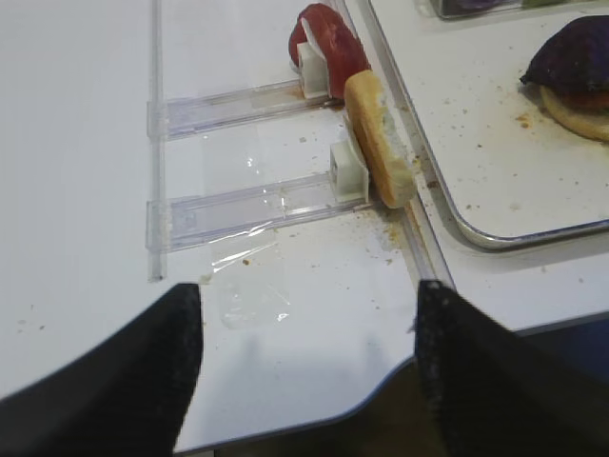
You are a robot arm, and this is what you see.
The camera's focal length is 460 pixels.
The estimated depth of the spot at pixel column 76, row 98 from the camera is 16.1 inches.
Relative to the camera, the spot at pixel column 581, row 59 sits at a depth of 12.3 inches.
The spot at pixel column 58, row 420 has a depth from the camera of 2.4 inches.
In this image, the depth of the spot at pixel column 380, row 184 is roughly 11.2 inches.
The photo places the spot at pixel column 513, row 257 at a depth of 11.6 inches.
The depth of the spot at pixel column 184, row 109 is 15.4 inches.
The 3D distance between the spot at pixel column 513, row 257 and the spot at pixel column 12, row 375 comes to 12.4 inches.
